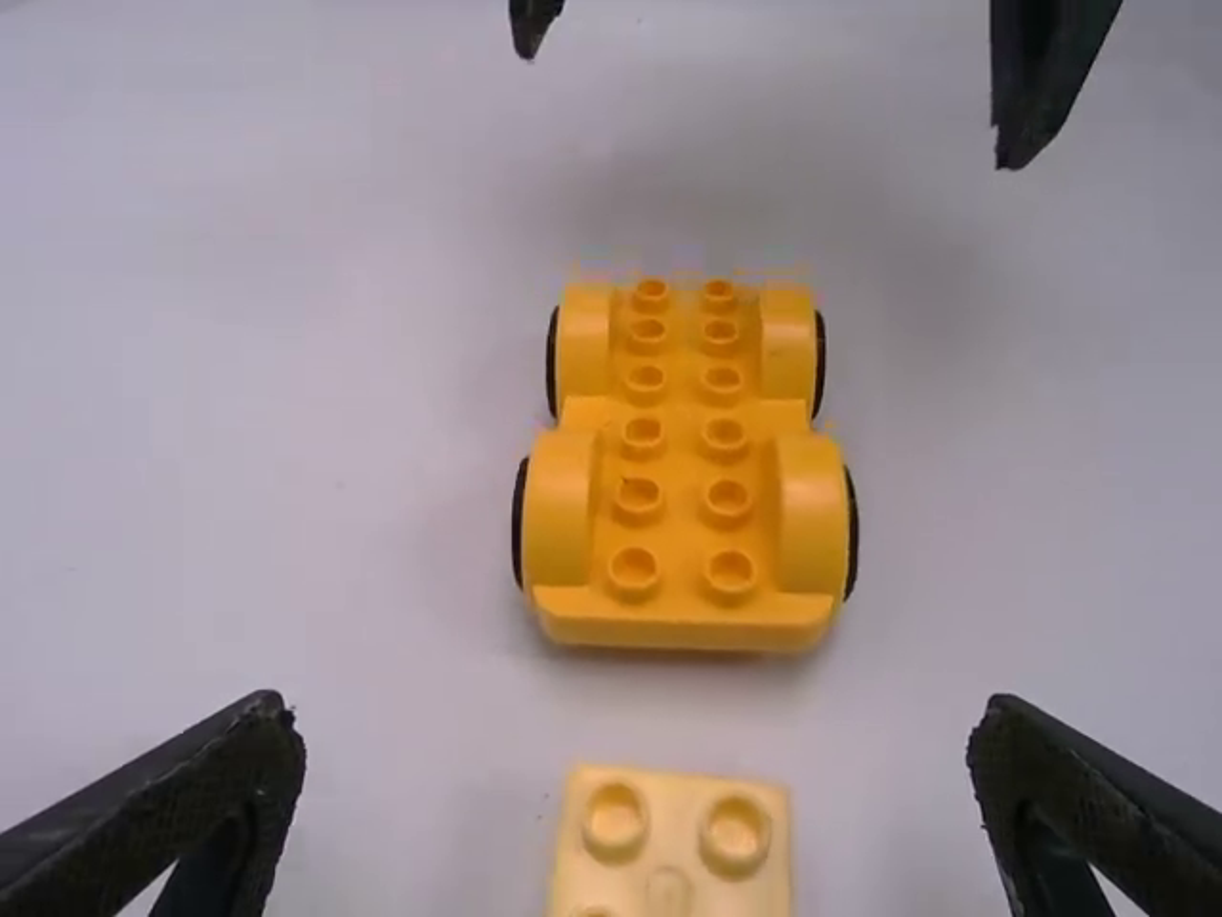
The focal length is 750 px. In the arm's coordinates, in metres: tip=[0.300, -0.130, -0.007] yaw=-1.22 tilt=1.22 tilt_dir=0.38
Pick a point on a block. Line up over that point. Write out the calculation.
Block: at (655, 845)
Where the gripper would land: (640, 783)
Gap right in the image: about 0.001 m
Gap up in the image: about -0.008 m
Image right, in the arm's axes = (cos(yaw), sin(yaw)) = (cos(-1.22), sin(-1.22)) = (0.344, -0.939)
Image up, in the arm's axes = (-sin(yaw), cos(yaw)) = (0.939, 0.344)
Move = gap right * image right + gap up * image up = 0.001 * (0.344, -0.939) + (-0.008) * (0.939, 0.344) = (-0.007, -0.004) m
New position = tip + move = (0.300, -0.130) + (-0.007, -0.004) = (0.293, -0.134) m
Length of the move = sqrt((-0.007)^2 + (-0.004)^2) = 0.008 m
Lined up already (within 0.02 m)? 0.008 < 0.02, so yes
